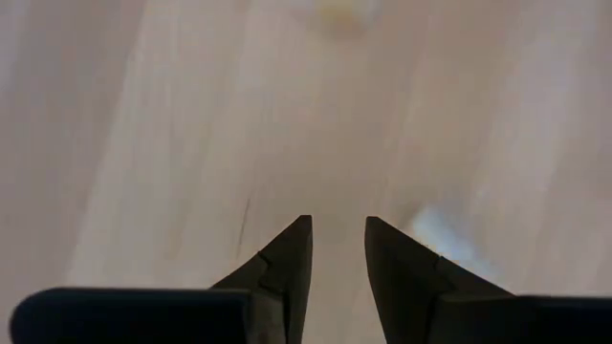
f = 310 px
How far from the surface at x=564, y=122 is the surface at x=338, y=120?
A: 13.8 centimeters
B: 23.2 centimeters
A: 13.8 centimeters
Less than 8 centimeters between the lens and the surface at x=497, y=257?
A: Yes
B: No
B: No
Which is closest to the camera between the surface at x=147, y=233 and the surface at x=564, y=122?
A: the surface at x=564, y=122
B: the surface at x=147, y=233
B: the surface at x=147, y=233
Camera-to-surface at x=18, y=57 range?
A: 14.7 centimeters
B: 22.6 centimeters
A: 14.7 centimeters
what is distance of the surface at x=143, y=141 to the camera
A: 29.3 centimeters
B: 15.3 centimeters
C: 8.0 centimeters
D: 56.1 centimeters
B: 15.3 centimeters
